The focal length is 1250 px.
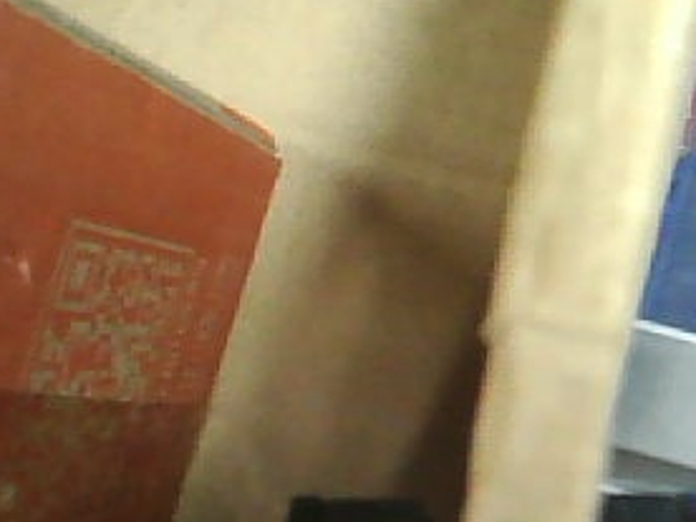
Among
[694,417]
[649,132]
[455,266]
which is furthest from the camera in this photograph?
[694,417]

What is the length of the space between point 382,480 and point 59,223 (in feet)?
0.343

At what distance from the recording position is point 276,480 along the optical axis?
25.3 cm

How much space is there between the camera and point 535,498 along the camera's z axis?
0.078m

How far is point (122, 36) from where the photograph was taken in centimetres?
27.0

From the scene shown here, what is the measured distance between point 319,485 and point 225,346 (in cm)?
3.3

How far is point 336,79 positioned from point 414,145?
0.022 meters

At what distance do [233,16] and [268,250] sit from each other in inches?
2.02

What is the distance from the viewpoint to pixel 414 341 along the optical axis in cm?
25.1

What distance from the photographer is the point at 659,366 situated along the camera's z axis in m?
0.442

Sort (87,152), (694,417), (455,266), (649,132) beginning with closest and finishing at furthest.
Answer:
(649,132) → (87,152) → (455,266) → (694,417)

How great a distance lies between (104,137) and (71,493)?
57 millimetres

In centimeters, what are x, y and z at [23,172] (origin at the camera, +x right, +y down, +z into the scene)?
(-3.8, -1.1, 15.6)

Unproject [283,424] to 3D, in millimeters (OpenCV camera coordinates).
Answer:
(-13, 33, 254)

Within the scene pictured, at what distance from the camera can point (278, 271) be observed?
0.845 feet

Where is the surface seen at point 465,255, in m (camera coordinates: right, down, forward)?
(0.024, -0.001, 0.250)

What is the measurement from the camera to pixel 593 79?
0.076 meters

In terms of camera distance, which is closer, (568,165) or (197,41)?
(568,165)

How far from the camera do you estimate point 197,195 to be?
0.699 ft

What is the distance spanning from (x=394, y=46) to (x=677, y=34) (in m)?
0.188

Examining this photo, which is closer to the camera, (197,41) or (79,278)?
(79,278)

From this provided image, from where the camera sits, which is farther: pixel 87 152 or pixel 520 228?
pixel 87 152

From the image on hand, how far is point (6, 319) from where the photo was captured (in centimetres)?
15.9
